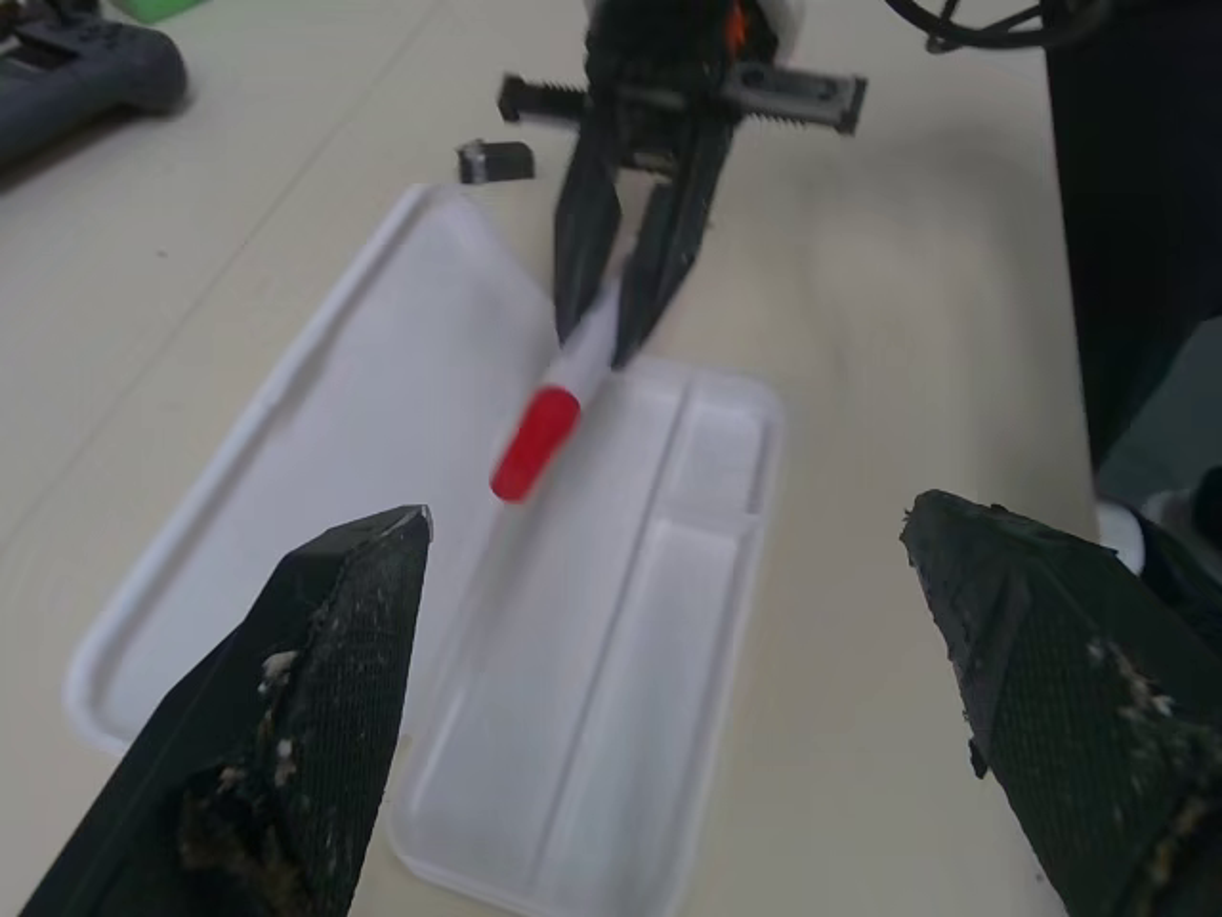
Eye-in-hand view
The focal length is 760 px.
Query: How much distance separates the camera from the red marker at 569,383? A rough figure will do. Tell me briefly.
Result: From the lens, the red marker at 569,383 is about 20cm away.
